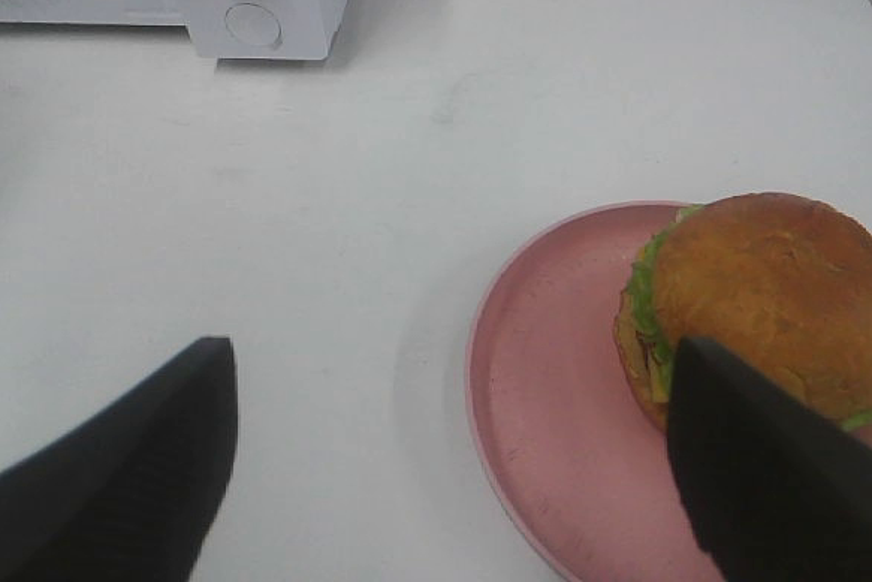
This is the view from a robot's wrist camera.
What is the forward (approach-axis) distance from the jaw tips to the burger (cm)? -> 15.8 cm
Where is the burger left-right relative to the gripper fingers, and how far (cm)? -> 12.7 cm right
